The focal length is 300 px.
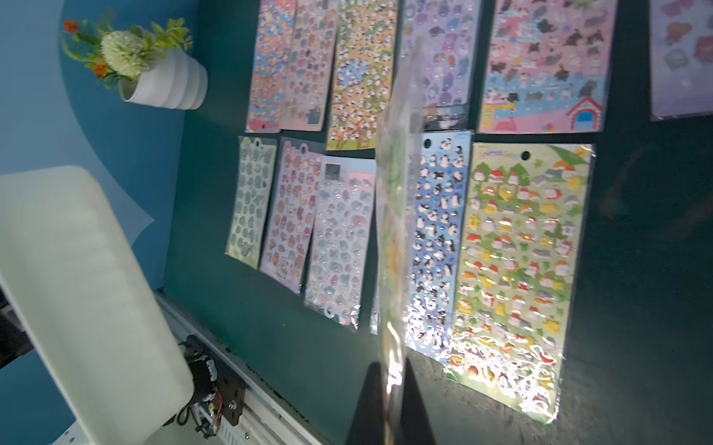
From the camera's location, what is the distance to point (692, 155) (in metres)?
0.189

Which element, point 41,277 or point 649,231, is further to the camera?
point 41,277

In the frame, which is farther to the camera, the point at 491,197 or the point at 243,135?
the point at 243,135

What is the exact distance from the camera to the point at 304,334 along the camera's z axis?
1.402ft

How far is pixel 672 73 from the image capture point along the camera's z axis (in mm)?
195

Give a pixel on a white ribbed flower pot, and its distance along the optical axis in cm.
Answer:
(166, 82), 56.4 cm

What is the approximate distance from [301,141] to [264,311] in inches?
10.14

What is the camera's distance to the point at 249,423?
0.499 meters

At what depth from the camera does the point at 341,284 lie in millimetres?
386

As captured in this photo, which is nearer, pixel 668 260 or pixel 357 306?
pixel 668 260

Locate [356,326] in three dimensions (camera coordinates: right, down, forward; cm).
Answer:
(0.2, 11.9, 36.9)

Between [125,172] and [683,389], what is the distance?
0.900 meters

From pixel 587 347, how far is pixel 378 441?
242 mm

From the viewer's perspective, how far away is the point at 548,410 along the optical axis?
0.241 meters

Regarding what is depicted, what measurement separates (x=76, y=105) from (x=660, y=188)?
887 mm

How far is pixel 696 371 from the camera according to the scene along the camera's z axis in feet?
0.614

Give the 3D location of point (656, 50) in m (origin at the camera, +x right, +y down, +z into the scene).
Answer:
(0.223, -0.120, 0.201)

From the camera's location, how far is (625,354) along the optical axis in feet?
0.690
